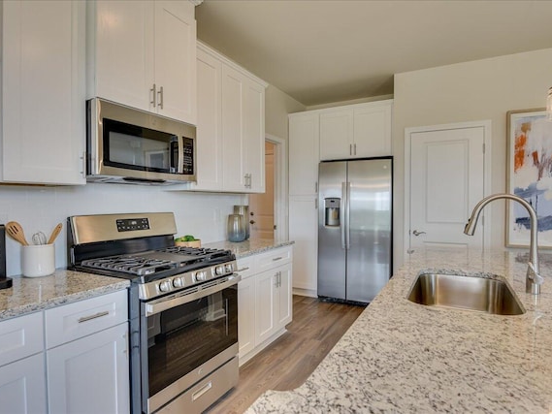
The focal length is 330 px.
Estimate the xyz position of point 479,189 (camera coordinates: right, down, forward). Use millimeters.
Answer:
(2056, -176, 3281)

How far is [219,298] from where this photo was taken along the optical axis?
1.99 meters

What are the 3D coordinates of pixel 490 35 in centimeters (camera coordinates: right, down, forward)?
(184, -148, 279)

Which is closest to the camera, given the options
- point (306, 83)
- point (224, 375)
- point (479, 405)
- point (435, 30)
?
point (479, 405)

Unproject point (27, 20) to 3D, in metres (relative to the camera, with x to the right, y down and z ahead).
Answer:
(-1.08, -0.81, 1.44)

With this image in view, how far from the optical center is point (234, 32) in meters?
2.78

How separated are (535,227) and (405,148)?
2487 mm

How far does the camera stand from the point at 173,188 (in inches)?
94.4

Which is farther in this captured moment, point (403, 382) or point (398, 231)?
point (398, 231)

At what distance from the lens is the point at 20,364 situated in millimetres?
1176

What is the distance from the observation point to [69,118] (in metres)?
1.60

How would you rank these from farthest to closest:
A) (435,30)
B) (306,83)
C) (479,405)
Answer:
(306,83) → (435,30) → (479,405)

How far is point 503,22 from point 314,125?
213 centimetres

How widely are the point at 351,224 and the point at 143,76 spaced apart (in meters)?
2.75

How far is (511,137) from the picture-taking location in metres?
3.13

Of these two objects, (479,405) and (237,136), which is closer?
(479,405)

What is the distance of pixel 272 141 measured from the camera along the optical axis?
411 centimetres

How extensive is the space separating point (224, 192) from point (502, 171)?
8.91 ft

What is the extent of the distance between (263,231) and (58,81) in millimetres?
3800

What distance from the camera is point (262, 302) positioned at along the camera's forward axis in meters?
2.62

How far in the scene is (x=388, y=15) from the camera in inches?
98.4

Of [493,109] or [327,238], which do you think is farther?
[327,238]

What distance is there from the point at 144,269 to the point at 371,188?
2.82 m
